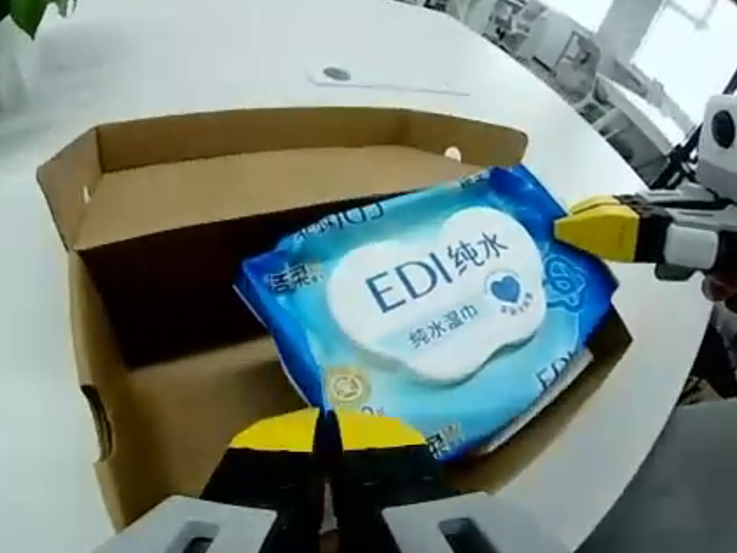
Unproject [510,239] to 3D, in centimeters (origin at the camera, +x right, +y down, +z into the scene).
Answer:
(7.3, -1.8, 17.9)

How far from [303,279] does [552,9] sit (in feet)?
18.832

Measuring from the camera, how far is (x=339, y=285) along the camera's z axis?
15.3 cm

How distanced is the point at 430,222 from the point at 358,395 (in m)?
0.090

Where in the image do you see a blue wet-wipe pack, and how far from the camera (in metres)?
[439, 292], 0.158 metres

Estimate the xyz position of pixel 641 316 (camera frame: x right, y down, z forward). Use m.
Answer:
(0.354, 0.059, 0.379)

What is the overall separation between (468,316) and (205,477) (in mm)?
162

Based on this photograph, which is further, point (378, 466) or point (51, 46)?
point (51, 46)

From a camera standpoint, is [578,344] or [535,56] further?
[535,56]

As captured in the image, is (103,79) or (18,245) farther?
(103,79)

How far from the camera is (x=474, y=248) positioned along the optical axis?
17.2 centimetres

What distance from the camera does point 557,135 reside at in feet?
2.007

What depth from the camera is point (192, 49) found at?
1.342 feet

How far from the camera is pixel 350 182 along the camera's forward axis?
0.730 feet

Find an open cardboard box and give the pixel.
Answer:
(159,409)

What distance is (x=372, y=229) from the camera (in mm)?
168

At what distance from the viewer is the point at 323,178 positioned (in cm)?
22.8

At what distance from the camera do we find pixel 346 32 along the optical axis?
590 mm

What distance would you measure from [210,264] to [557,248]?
183mm
